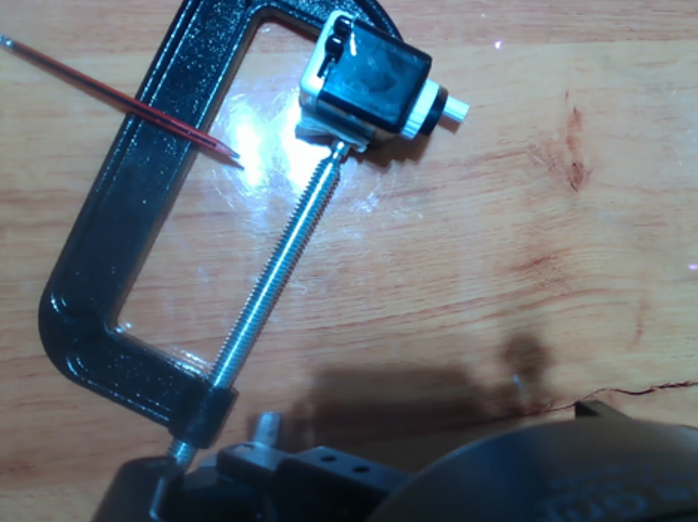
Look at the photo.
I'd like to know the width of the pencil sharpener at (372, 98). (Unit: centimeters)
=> Maybe 7.5 cm.
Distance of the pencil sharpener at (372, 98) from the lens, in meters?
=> It's roughly 0.342 m from the lens.
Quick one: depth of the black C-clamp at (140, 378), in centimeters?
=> I'd estimate 41.6 cm.
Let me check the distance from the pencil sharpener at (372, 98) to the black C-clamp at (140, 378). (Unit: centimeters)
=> 21.9 cm
